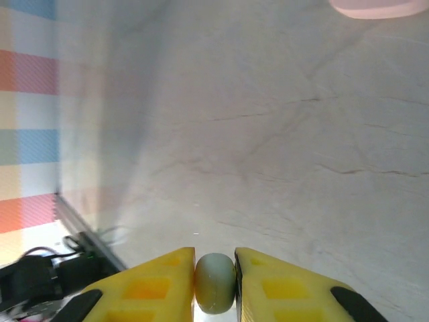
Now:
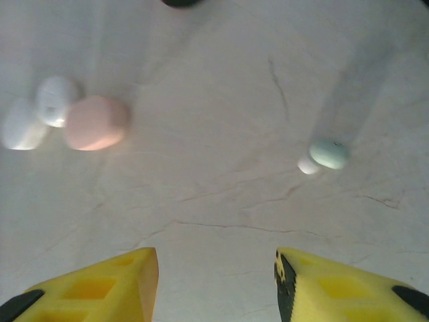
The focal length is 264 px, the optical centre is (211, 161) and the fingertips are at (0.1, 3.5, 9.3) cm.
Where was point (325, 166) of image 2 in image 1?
out of view
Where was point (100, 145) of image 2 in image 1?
[371, 15]
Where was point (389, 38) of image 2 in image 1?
out of view
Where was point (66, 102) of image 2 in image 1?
out of view
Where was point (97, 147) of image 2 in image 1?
[363, 15]
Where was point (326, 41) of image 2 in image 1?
out of view
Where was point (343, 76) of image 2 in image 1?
out of view
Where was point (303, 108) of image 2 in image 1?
out of view
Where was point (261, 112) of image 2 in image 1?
out of view
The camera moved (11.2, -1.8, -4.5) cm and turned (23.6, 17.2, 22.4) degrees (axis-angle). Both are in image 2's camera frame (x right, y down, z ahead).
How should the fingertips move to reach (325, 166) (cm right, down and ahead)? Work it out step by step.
In image 1: out of view, so can't triangulate
Estimated depth ≈ 14.8 cm
Right of the camera = (x − centre x) × depth ÷ focal length = (325 − 211) × 14.8 ÷ 264 = 6.4 cm
Down from the camera = (y − centre y) × depth ÷ focal length = (166 − 161) × 14.8 ÷ 264 = 0.3 cm
From the fingertips = (right, down, depth) − fingertips = (6.4, 0.3, 14.8) − (0.1, 3.5, 9.3) = (6.3, -3.2, 5.5) cm
Would the fingertips close on that exact spot? no
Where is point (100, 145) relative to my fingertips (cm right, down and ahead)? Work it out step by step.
In image 1: (371, 15)
Lens distortion: small
Corrected for the turn = (371, 15) rotated by (-23.6, -17.2, -22.4) degrees = (231, 117)
Parallax in x = 231 − 100 = 131 px
Pixels from centre = 231 − 211 = 20 px
Depth = (focal length × move right − pixels from centre × move ahead) ÷ parallax = (264 × 11.2 − 20 × (-4.5)) ÷ 131 = (2956.8 − (-90)) ÷ 131 = 3046.8 ÷ 131 = 23.3 cm
Right of the camera = (x − centre x) × depth ÷ focal length = (100 − 211) × 23.3 ÷ 264 = -9.8 cm
Down from the camera = (y − centre y) × depth ÷ focal length = (145 − 161) × 23.3 ÷ 264 = -1.4 cm
From the fingertips = (right, down, depth) − fingertips = (-9.8, -1.4, 23.3) − (0.1, 3.5, 9.3) = (-9.9, -4.9, 14.0) cm
Would the fingertips close on that exact spot? no
